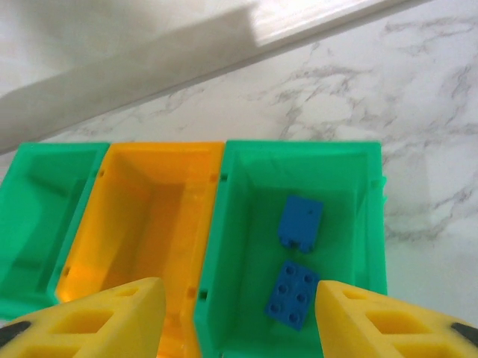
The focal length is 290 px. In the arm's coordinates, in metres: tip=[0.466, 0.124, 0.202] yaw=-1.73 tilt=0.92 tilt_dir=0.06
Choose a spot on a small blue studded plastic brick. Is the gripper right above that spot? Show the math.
Small blue studded plastic brick: pixel (293, 296)
Where the gripper would land: (297, 314)
Error right in the picture: about -0.002 m
Error up in the picture: about 0.014 m
Picture right, in the arm's axes = (cos(yaw), sin(yaw)) = (cos(-1.73), sin(-1.73)) = (-0.159, -0.987)
Picture up, in the arm's axes = (-sin(yaw), cos(yaw)) = (0.987, -0.159)
Move = error right * picture right + error up * picture up = -0.002 * (-0.159, -0.987) + 0.014 * (0.987, -0.159) = (0.014, 0.000) m
Target = tip + move = (0.466, 0.124) + (0.014, 0.000) = (0.480, 0.124) m
Distance to move = sqrt(0.014^2 + 0.000^2) = 0.014 m
Lined up (within 0.02 m)? 0.014 < 0.02, so yes
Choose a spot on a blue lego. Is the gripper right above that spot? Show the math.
Blue lego: pixel (302, 212)
Where the gripper would land: (297, 314)
Error right in the picture: about 0.013 m
Error up in the picture: about 0.079 m
Picture right, in the arm's axes = (cos(yaw), sin(yaw)) = (cos(-1.73), sin(-1.73)) = (-0.159, -0.987)
Picture up, in the arm's axes = (-sin(yaw), cos(yaw)) = (0.987, -0.159)
Move = error right * picture right + error up * picture up = 0.013 * (-0.159, -0.987) + 0.079 * (0.987, -0.159) = (0.076, -0.025) m
Target = tip + move = (0.466, 0.124) + (0.076, -0.025) = (0.542, 0.099) m
Distance to move = sqrt(0.076^2 + (-0.025)^2) = 0.080 m
Lined up (within 0.02 m)? 0.080 >= 0.02, so no
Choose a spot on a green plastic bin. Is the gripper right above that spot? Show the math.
Green plastic bin: pixel (339, 174)
Where the gripper would land: (297, 314)
Error right in the picture: about 0.046 m
Error up in the picture: about 0.109 m
Picture right, in the arm's axes = (cos(yaw), sin(yaw)) = (cos(-1.73), sin(-1.73)) = (-0.159, -0.987)
Picture up, in the arm's axes = (-sin(yaw), cos(yaw)) = (0.987, -0.159)
Move = error right * picture right + error up * picture up = 0.046 * (-0.159, -0.987) + 0.109 * (0.987, -0.159) = (0.100, -0.063) m
Target = tip + move = (0.466, 0.124) + (0.100, -0.063) = (0.566, 0.061) m
Distance to move = sqrt(0.100^2 + (-0.063)^2) = 0.118 m
Lined up (within 0.02 m)? 0.118 >= 0.02, so no
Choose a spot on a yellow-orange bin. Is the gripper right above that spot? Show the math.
Yellow-orange bin: pixel (146, 220)
Where the gripper would land: (297, 314)
Error right in the picture: about -0.159 m
Error up in the picture: about 0.096 m
Picture right, in the arm's axes = (cos(yaw), sin(yaw)) = (cos(-1.73), sin(-1.73)) = (-0.159, -0.987)
Picture up, in the arm's axes = (-sin(yaw), cos(yaw)) = (0.987, -0.159)
Move = error right * picture right + error up * picture up = -0.159 * (-0.159, -0.987) + 0.096 * (0.987, -0.159) = (0.120, 0.142) m
Target = tip + move = (0.466, 0.124) + (0.120, 0.142) = (0.586, 0.266) m
Distance to move = sqrt(0.120^2 + 0.142^2) = 0.186 m
Lined up (within 0.02 m)? 0.186 >= 0.02, so no
